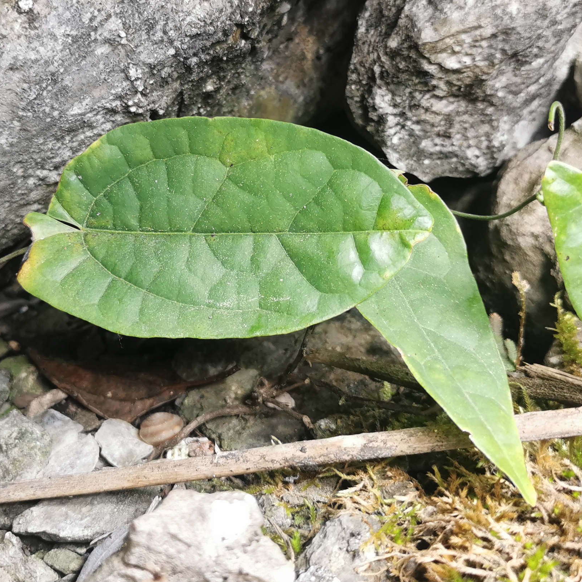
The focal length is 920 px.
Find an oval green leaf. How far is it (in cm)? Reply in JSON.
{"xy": [219, 231], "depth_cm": 18.1}
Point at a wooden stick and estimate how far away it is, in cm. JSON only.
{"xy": [353, 449], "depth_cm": 18.4}
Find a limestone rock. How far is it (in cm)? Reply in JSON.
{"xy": [473, 20], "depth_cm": 20.3}
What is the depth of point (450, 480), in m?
0.184
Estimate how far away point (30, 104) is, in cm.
19.1
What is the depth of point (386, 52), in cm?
21.4
